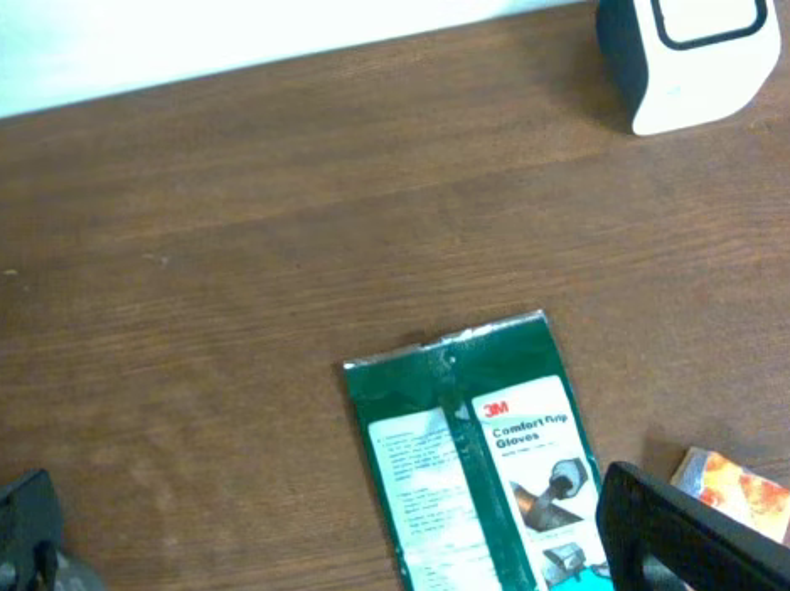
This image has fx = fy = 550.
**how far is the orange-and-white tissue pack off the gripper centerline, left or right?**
That's 0.24 m right.

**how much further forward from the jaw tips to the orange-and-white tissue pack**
It's 0.16 m.

